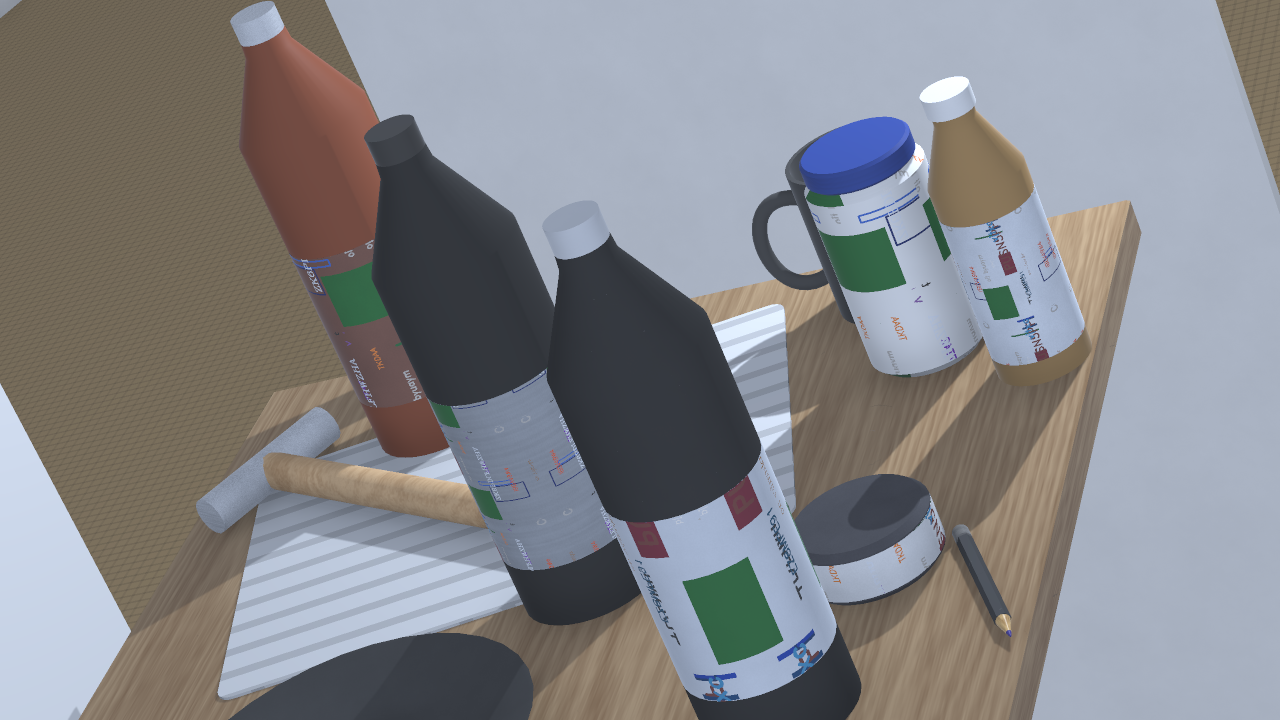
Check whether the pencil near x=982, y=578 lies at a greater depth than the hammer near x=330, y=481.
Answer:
no
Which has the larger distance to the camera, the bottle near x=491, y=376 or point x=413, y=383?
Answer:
point x=413, y=383
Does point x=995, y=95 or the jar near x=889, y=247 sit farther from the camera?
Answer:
point x=995, y=95
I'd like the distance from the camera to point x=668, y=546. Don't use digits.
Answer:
one hundred seventy-seven centimetres
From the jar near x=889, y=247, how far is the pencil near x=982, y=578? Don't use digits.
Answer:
twenty-seven centimetres
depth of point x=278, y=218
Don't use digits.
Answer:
two hundred twenty-three centimetres
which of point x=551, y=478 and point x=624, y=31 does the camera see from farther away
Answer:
point x=624, y=31
